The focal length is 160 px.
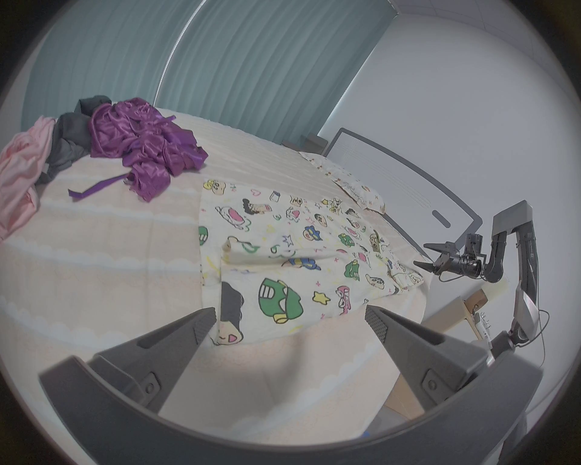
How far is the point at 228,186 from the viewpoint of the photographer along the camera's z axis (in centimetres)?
29.7

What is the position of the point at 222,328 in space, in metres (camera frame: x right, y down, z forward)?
(-0.049, 0.071, 0.099)

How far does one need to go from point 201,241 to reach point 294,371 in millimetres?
172

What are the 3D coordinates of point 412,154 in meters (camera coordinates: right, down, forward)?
(0.938, -0.595, 0.920)

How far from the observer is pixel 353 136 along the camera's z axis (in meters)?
1.331

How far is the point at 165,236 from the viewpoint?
157 millimetres

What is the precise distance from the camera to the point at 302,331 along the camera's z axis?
0.493ft

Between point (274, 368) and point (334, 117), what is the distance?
206.7 centimetres

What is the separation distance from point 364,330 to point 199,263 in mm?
232

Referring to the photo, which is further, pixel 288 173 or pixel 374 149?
pixel 374 149

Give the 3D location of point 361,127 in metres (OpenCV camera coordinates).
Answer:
(0.696, -1.022, 1.264)

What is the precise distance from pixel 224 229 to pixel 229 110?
1427mm

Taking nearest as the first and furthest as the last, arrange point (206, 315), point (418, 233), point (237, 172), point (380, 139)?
point (206, 315)
point (237, 172)
point (418, 233)
point (380, 139)

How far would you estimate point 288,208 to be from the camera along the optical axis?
0.349m

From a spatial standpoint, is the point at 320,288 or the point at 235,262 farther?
the point at 320,288

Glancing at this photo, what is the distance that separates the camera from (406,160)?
3.136 feet

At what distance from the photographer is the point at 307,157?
45.91 inches

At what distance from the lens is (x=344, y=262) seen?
0.873ft

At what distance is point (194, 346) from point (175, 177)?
293 millimetres

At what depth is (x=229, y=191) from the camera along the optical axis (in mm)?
287

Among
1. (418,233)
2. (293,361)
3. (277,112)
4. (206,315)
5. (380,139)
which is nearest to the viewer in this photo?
(206,315)

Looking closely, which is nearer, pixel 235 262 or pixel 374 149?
pixel 235 262

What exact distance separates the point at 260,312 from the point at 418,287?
0.576 meters
